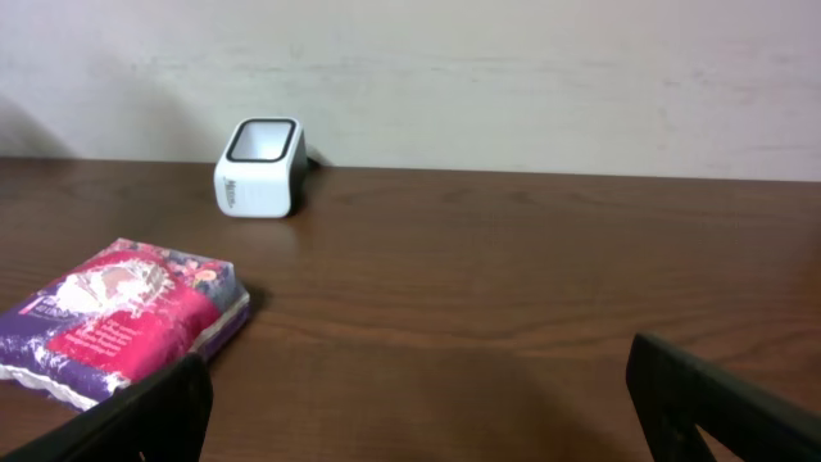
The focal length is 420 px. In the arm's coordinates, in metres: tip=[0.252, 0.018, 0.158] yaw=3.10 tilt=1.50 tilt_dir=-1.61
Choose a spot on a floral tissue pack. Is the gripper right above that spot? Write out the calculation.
Floral tissue pack: pixel (146, 306)
Spot straight below the gripper: below the picture
Offset right in the picture ≈ -0.174 m
Offset up in the picture ≈ 0.148 m
Picture right, in the arm's axes = (cos(yaw), sin(yaw)) = (cos(3.10), sin(3.10)) = (-0.999, 0.042)
Picture up, in the arm's axes = (-sin(yaw), cos(yaw)) = (-0.042, -0.999)
Move = offset right · picture right + offset up · picture up = -0.174 · (-0.999, 0.042) + 0.148 · (-0.042, -0.999) = (0.168, -0.155) m
New position = tip + move = (0.252, 0.018) + (0.168, -0.155) = (0.420, -0.137) m
Length of the move = √(0.168² + (-0.155)²) = 0.229 m
Lined up (within 0.02 m)? 0.229 ≥ 0.02, so no
